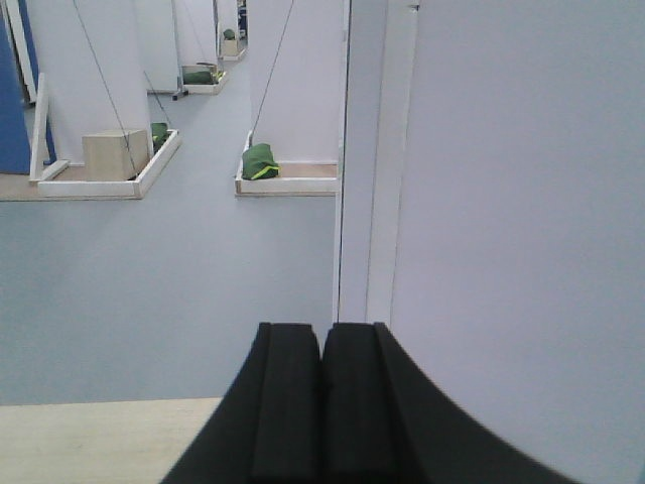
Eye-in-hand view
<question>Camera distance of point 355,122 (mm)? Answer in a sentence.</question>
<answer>The range from the camera to point 355,122 is 491 millimeters.</answer>
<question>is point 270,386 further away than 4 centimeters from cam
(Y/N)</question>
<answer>Y</answer>
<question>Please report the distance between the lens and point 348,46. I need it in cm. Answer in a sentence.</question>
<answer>The range from the camera to point 348,46 is 46.0 centimeters.</answer>
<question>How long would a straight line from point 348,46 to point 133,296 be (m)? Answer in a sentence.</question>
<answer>distance from point 348,46 to point 133,296 is roughly 1.621 meters</answer>
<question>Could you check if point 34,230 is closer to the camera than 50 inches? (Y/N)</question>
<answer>N</answer>
